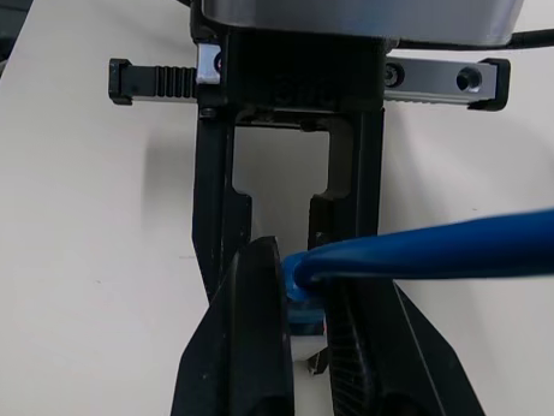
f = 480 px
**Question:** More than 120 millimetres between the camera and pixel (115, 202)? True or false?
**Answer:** true

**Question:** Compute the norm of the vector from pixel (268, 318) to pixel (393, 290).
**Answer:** Straight line: 21 millimetres.

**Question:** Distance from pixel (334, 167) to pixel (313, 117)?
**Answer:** Approximately 17 millimetres.

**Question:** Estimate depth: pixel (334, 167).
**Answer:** It's roughly 129 millimetres from the lens.

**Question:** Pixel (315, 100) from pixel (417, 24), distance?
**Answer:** ~38 millimetres

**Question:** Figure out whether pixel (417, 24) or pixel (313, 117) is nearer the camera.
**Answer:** Pixel (417, 24) is closer to the camera.

